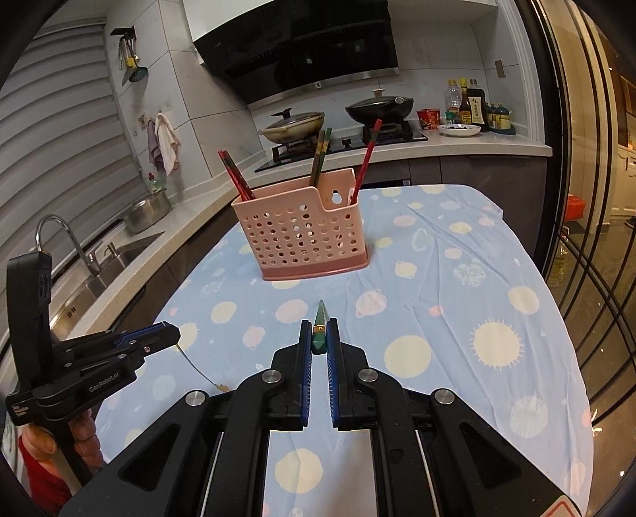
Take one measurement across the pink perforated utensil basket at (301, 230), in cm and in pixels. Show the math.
True size ≈ 16.0 cm
Edges: (291, 180), (308, 277)
Size in the image = √((308 - 291)² + (277 - 180)²) = 98 px
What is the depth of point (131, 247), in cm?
77.0
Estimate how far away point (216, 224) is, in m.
0.825
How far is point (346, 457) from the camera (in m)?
0.170
